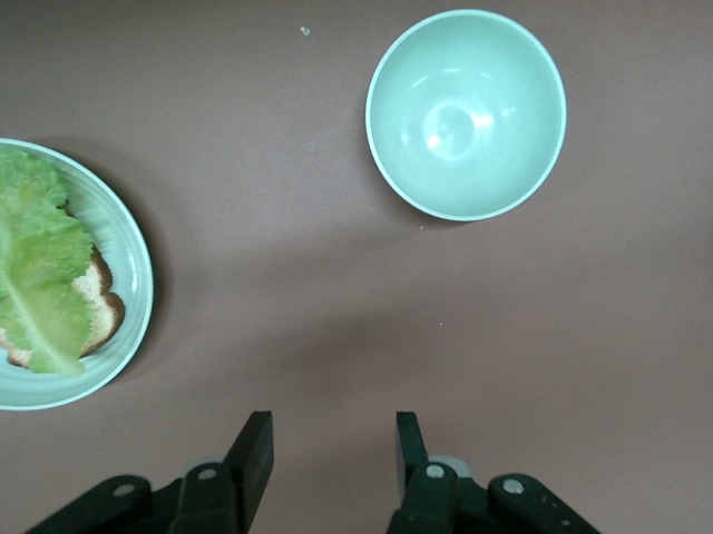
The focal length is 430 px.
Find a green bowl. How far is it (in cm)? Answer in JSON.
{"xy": [466, 112], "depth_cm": 32.6}
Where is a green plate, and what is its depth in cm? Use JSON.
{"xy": [117, 250], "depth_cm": 33.0}
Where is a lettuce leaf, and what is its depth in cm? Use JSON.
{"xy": [40, 261], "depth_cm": 30.3}
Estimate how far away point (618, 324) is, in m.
0.37
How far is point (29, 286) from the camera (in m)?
0.30
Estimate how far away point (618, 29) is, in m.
0.34
